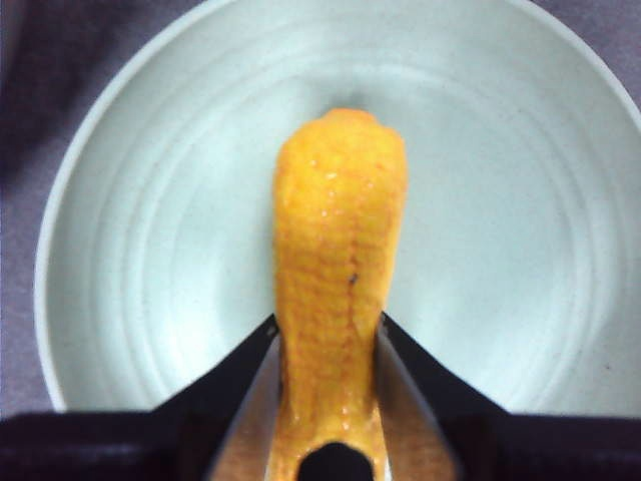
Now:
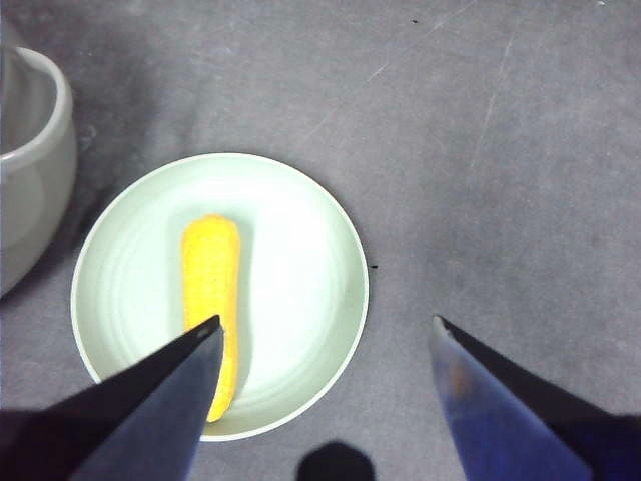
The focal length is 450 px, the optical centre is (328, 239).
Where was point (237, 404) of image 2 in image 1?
out of view
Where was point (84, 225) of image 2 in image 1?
[68, 95]
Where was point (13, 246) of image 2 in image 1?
out of view
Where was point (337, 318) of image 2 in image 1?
[562, 376]
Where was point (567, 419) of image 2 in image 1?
on the gripper
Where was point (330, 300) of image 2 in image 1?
[554, 337]
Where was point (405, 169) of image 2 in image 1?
out of view
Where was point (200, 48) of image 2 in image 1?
out of view
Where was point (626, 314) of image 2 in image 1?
out of view
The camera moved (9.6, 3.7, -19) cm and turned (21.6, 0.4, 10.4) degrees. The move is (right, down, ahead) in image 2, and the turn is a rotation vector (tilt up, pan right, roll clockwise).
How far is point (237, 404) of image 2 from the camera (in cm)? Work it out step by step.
In image 1: out of view, so can't triangulate
Depth by eye ≈ 31.2 cm
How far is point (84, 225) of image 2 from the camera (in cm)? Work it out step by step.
In image 1: (68, 95)
Lens distortion: small
Without the rotation = (68, 95) rotated by (-21.6, -0.4, -10.4) degrees = (65, 316)
Disparity in y = 316 − 225 = 91 px
Pixels from centre = 316 − 239 = 77 px
Depth = (focal length × move down − pixels from centre × move ahead) ÷ disparity = (450 × 3.7 − 77 × (-19)) ÷ 91 = (1665 − (-1463)) ÷ 91 = 3128 ÷ 91 = 34.4 cm
